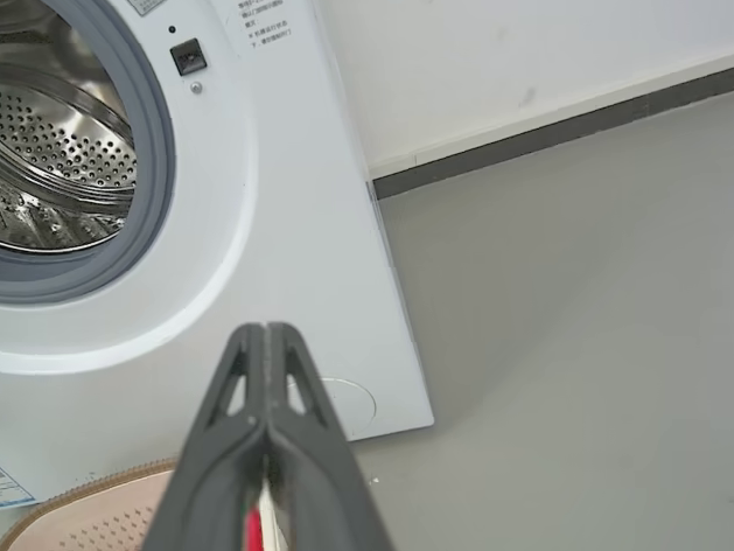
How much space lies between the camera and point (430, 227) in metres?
1.048

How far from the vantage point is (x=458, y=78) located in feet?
3.450

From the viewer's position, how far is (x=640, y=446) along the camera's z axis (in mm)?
635

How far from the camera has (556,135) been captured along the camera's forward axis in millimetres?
1128

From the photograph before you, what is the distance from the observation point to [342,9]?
96.3 centimetres

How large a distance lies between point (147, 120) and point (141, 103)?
14 millimetres

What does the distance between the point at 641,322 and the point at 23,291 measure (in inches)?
27.99

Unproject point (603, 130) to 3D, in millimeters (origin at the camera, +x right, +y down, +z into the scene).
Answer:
(412, -258, 1135)

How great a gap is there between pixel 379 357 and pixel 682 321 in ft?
1.261

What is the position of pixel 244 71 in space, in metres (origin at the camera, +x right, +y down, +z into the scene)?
(-0.090, -0.148, 0.417)

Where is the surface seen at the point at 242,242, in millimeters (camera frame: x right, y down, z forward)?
(-111, -30, 501)

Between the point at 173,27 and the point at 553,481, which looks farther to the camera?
the point at 553,481

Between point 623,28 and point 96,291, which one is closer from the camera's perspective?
point 96,291

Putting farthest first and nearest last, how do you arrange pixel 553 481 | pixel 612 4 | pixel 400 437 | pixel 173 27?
pixel 612 4 > pixel 400 437 > pixel 553 481 > pixel 173 27

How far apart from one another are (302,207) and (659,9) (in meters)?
0.832

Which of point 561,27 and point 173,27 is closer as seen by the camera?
point 173,27

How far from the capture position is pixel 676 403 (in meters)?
0.663

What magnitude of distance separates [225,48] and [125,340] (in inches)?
12.28

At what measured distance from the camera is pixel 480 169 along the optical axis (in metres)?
1.154

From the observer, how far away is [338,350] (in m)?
0.586

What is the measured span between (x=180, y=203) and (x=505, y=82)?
0.744 metres

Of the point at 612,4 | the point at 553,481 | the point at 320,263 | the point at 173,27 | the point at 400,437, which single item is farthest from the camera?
the point at 612,4

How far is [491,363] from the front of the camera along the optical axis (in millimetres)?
769
